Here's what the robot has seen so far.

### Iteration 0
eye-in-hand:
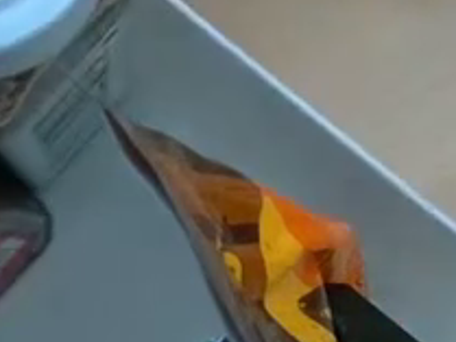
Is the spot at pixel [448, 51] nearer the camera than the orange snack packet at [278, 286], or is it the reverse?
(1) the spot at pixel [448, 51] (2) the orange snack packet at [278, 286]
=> 2

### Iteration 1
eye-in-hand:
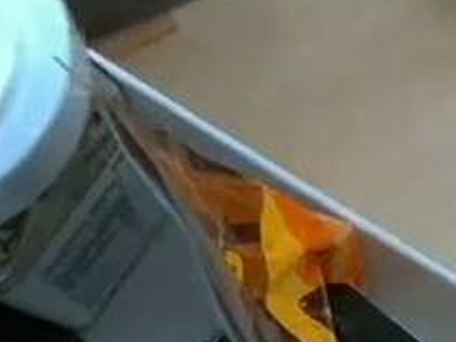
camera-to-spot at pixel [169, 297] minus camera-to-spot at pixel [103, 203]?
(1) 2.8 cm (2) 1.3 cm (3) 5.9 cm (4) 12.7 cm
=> 3

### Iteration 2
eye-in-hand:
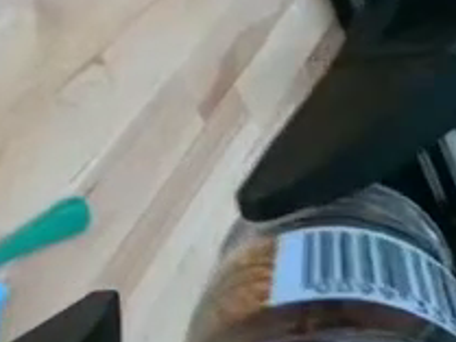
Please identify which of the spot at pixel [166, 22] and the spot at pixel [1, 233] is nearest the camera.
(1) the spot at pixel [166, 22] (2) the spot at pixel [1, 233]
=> 2

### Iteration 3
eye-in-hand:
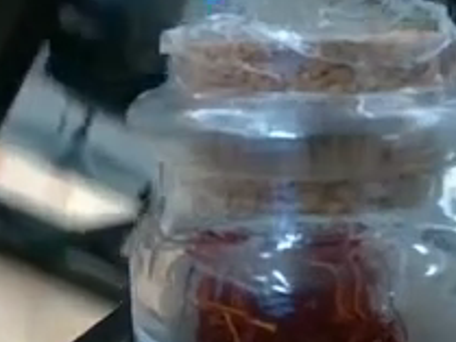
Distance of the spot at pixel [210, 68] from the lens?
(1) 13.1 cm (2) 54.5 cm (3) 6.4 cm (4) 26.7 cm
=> 3
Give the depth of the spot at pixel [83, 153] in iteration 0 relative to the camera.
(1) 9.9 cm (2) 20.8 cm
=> 2
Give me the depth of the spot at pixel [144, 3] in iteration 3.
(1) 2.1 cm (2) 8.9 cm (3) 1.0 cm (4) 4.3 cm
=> 2
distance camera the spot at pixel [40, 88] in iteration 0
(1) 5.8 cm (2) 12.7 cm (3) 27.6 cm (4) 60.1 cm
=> 2
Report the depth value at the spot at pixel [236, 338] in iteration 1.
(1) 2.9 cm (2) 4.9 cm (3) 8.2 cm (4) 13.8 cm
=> 3
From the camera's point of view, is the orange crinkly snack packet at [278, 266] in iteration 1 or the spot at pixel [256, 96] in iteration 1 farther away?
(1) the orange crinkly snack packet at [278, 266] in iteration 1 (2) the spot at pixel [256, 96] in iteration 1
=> 2
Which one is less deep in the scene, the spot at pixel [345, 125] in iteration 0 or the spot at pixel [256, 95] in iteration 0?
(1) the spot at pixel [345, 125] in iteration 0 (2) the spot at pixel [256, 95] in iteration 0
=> 2
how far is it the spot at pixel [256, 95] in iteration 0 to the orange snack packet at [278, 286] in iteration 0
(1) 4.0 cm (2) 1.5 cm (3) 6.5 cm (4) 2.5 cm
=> 3
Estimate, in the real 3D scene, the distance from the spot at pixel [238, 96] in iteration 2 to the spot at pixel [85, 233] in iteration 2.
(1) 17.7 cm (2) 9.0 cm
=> 1
